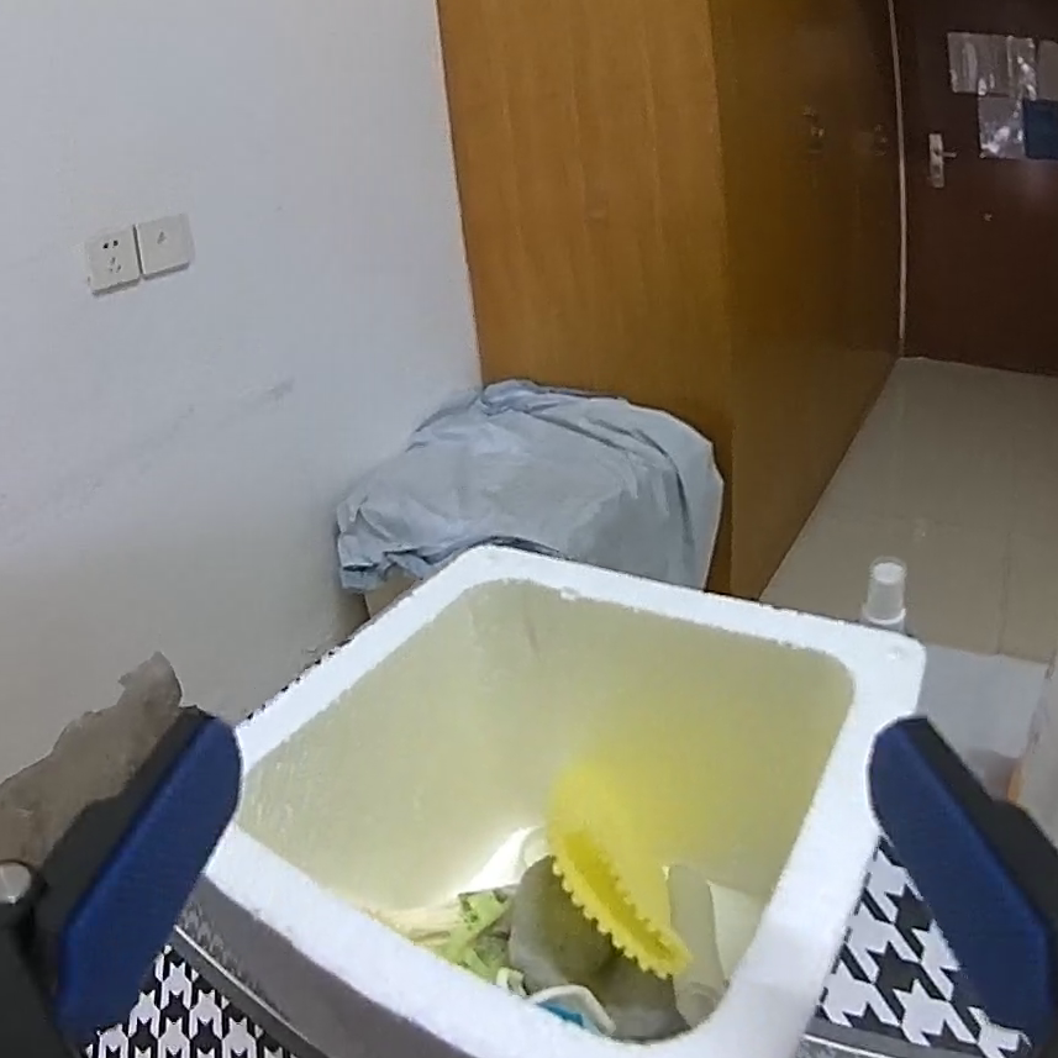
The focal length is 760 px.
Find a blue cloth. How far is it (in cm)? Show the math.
Position in the image: (529, 475)
Edges: (351, 486), (723, 482)
Span in pixels = sqrt((723 - 351)^2 + (486 - 482)^2) = 372 px
Real span: about 70.0 cm
Distance from the camera = focal length * real span / span in pixels = 760 * 70.0 / 372 = 143.0 cm
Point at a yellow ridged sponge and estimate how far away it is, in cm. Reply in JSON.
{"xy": [614, 885], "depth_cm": 21.4}
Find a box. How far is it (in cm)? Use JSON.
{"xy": [552, 1057], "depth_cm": 11.7}
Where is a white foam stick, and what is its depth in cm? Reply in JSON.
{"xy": [693, 909], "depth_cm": 28.7}
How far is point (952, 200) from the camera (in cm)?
302.7
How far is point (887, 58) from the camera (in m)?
2.70
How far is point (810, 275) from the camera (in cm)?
179.6
